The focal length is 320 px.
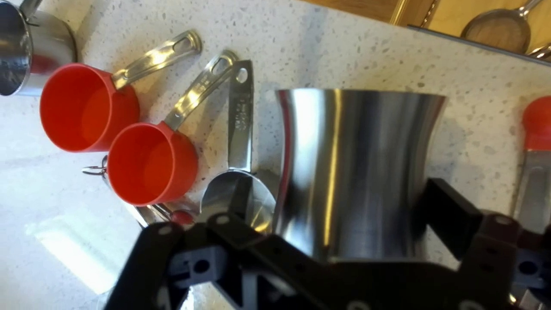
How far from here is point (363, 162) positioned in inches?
4.73

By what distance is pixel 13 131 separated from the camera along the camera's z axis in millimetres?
382

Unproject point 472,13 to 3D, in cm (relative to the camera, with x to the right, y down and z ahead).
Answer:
(25.6, -18.8, 41.6)

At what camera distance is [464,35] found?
0.42m

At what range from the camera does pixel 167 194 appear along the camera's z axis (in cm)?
22.7

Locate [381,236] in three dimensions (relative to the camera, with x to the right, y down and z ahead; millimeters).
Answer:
(41, 32, 124)

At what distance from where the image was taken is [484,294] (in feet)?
0.24

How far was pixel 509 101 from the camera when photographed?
0.16 meters

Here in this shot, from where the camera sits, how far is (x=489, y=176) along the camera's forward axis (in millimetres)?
167

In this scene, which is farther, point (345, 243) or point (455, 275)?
point (345, 243)

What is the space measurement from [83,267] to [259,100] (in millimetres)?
292

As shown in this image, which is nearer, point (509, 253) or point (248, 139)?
point (509, 253)

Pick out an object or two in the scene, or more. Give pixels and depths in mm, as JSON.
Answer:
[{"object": "steel cup", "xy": [236, 193], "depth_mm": 138}, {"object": "red-tipped utensil", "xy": [536, 172], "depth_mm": 155}]

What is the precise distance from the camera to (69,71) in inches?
10.14

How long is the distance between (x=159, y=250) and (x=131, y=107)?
202 mm

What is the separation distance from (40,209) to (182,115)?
11.03 inches

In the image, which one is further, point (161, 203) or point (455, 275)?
point (161, 203)

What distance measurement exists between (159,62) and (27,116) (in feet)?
0.77
